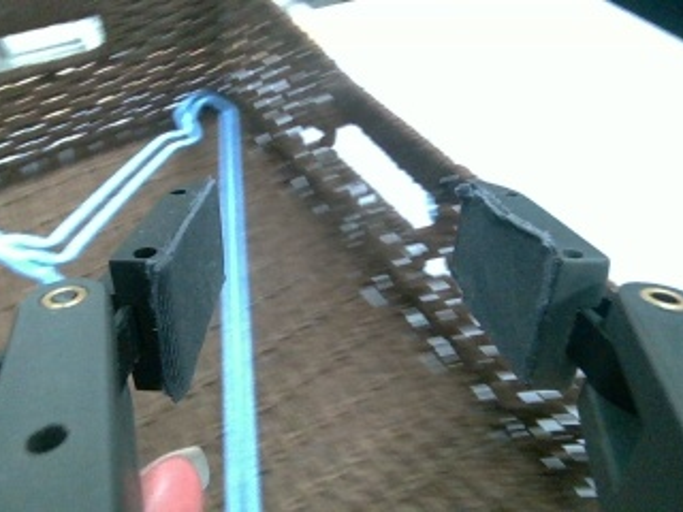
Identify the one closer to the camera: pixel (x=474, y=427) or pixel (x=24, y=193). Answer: Pixel (x=474, y=427)
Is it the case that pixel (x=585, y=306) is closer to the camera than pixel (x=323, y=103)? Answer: Yes
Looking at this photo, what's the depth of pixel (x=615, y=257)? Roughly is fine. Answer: About 35 cm
